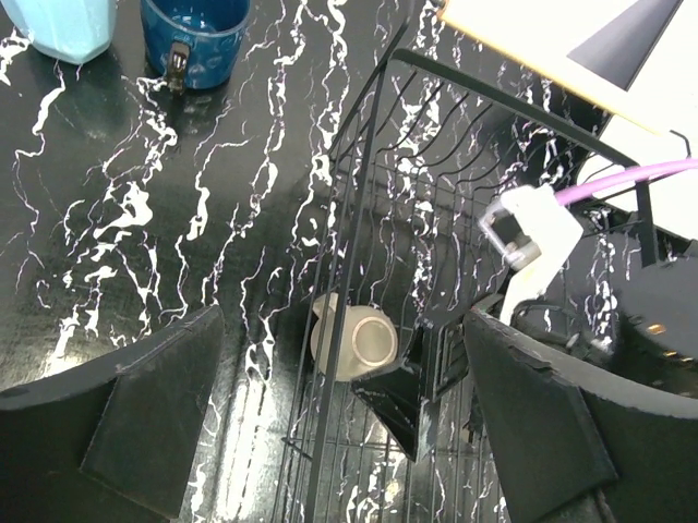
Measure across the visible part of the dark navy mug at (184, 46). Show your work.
Actual size ≈ 8.3 cm
Edges: (146, 46), (239, 46)
Apparent size = 239 - 146 = 93 px
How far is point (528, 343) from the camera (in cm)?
11.2
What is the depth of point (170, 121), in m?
0.398
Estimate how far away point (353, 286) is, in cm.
43.8
